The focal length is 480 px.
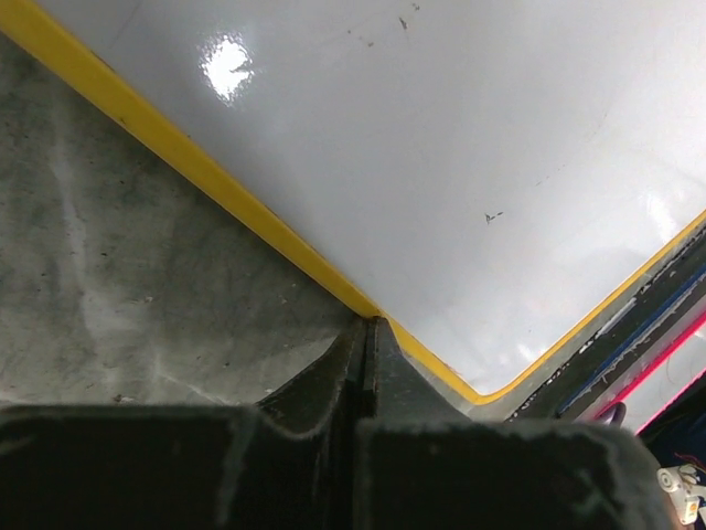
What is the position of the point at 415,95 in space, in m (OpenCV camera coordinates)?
(0.015, -0.039, 0.109)

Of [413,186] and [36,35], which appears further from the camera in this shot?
[413,186]

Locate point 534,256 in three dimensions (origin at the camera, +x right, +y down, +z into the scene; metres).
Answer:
(0.072, -0.003, 0.182)

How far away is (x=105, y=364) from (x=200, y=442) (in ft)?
0.307

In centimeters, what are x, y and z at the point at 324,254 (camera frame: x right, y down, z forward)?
(-0.7, -0.3, 12.7)

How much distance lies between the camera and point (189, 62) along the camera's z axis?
0.268ft

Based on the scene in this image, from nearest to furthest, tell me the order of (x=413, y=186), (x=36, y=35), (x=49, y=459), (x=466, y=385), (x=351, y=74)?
(x=49, y=459) → (x=36, y=35) → (x=351, y=74) → (x=413, y=186) → (x=466, y=385)

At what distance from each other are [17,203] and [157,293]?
0.033m

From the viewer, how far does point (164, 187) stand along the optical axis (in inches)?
3.71

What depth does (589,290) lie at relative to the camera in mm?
229

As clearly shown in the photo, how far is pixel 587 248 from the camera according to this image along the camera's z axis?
0.200 metres

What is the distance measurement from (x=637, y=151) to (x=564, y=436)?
176mm

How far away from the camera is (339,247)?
0.421 feet

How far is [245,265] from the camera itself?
0.382 ft

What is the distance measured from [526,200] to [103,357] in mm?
131

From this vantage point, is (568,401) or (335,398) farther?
(568,401)

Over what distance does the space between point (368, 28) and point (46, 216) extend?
69 mm

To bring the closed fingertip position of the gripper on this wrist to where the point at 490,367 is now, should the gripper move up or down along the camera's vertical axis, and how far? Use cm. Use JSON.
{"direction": "down", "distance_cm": 3.1}

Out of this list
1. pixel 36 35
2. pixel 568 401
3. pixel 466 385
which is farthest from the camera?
pixel 568 401

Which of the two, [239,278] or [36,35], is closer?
[36,35]

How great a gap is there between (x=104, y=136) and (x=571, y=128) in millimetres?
128

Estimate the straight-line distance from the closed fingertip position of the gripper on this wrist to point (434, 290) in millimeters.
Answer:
28

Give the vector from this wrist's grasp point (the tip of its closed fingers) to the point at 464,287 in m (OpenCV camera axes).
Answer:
(0.035, -0.010, 0.021)

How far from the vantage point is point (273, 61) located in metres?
0.089

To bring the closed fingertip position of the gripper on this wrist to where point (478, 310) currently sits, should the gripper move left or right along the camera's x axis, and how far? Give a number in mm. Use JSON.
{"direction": "right", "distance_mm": 45}

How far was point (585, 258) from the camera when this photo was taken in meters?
0.206

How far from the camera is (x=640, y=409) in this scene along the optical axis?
0.521 metres
